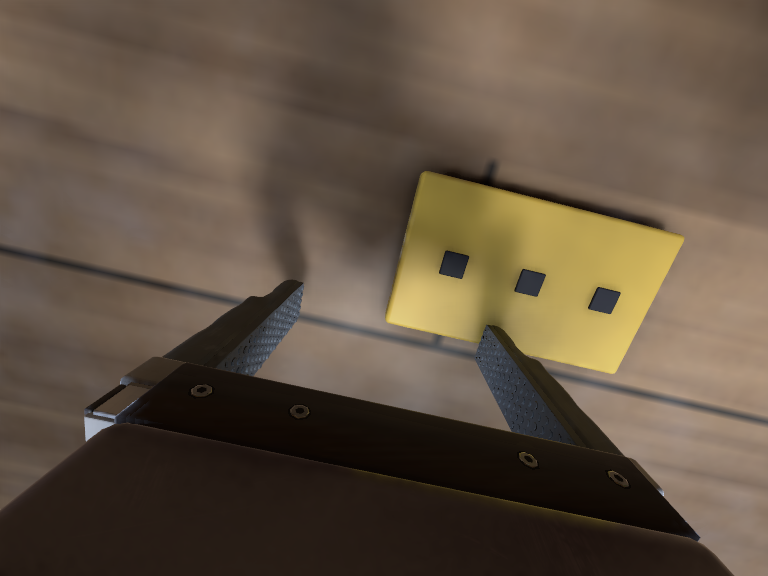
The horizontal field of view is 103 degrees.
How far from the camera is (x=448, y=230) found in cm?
16.8

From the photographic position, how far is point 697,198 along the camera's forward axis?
175 millimetres

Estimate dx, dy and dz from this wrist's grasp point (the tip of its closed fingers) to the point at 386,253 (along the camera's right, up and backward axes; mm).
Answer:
(-3, 41, -3)

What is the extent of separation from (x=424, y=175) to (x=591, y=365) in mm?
155

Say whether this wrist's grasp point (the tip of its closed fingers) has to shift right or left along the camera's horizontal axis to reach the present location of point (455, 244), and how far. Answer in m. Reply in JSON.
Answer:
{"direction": "right", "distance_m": 0.035}

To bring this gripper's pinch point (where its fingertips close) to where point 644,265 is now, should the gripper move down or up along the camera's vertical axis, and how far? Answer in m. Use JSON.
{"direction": "up", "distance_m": 0.033}

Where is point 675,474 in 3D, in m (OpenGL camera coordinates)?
(0.220, -0.141, -0.231)

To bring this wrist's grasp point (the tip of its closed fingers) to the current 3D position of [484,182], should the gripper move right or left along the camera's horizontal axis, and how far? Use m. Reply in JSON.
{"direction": "right", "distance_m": 0.053}

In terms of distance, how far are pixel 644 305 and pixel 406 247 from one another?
14.3cm

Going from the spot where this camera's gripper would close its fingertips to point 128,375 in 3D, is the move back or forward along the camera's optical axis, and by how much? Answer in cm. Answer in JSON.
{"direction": "back", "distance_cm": 10.9}

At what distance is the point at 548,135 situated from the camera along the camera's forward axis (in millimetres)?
167

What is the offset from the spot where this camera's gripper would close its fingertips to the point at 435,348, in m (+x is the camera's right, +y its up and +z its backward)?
(0.030, -0.021, -0.021)

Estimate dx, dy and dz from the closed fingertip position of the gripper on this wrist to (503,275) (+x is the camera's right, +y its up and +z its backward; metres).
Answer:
(0.064, 0.027, 0.010)

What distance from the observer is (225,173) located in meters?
0.18

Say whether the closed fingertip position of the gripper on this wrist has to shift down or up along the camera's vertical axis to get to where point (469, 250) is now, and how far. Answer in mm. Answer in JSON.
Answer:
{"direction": "up", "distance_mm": 41}

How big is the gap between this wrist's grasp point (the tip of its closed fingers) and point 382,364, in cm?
4.1

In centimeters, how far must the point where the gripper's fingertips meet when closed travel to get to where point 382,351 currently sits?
3.2

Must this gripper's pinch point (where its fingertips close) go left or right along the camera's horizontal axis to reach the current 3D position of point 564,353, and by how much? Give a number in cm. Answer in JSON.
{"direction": "right", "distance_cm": 10.6}

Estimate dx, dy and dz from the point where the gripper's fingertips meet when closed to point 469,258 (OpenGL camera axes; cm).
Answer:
(4.4, 3.7, 1.2)

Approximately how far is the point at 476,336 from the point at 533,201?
8.3 centimetres
